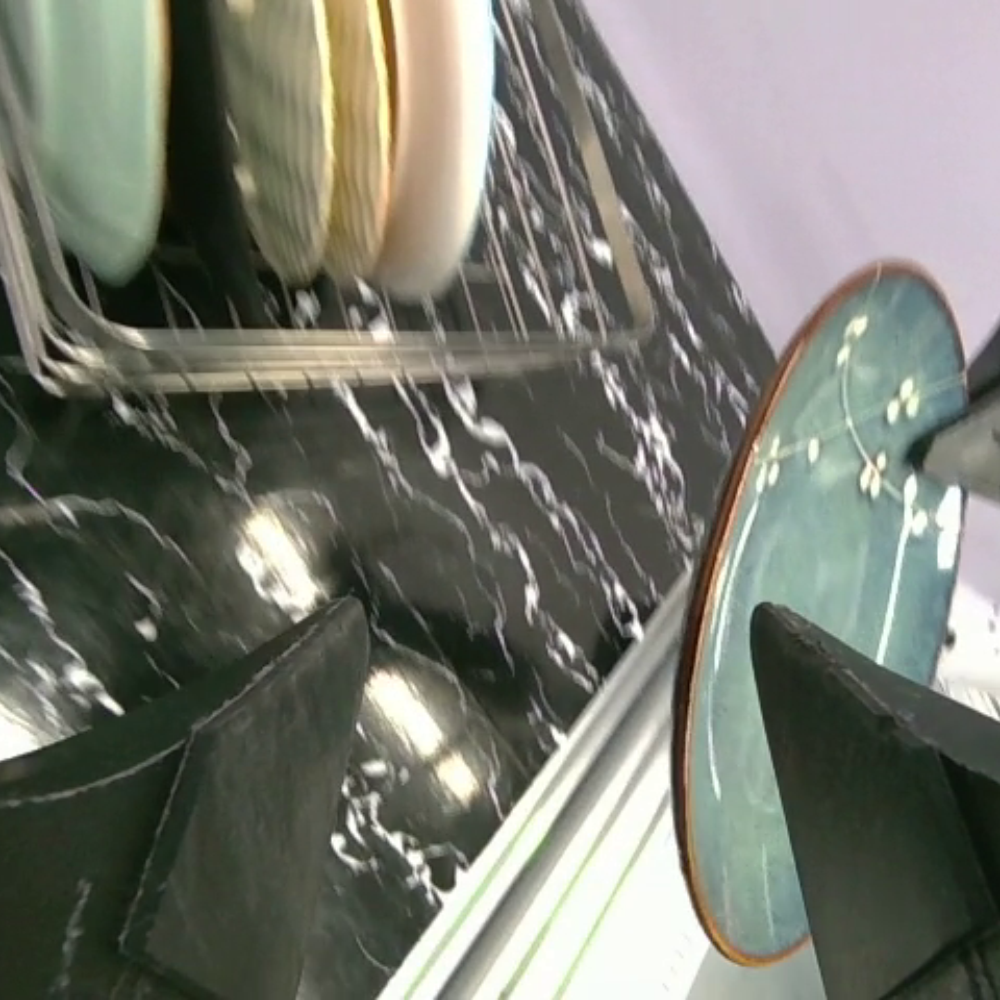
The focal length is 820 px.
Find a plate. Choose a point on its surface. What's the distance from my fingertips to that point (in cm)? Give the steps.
Where the fingertips would meet: pixel (563, 613), depth ~ 14.9 cm
Plate: pixel (442, 40), depth ~ 28.9 cm
Ahead = object depth - fingertip depth = 28.9 - 14.9 = 14.0 cm
Right of the fingertips ~ -4.5 cm
Down from the fingertips ~ -18.7 cm
Distance = sqrt(ahead**2 + right**2 + down**2) = sqrt(14.0**2 + (-4.5)**2 + (-18.7)**2) = 23.8 cm
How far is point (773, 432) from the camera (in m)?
0.203
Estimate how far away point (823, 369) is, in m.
0.221
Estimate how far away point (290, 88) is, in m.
0.286
